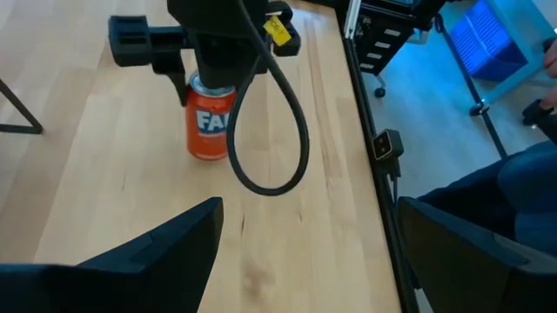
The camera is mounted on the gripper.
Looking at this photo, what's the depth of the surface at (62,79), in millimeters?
Around 428mm.
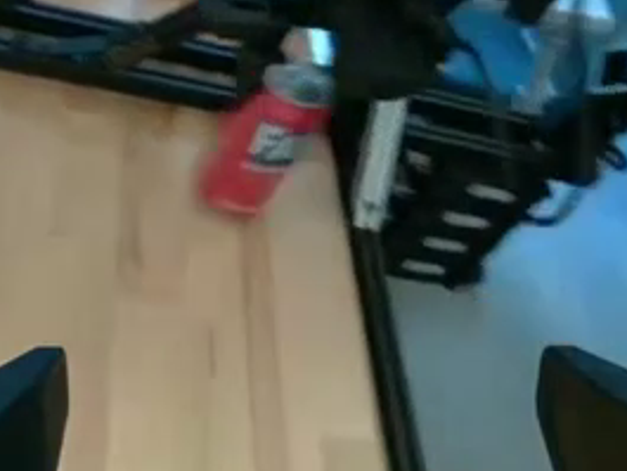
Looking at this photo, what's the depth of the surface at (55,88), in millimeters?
Around 616mm.
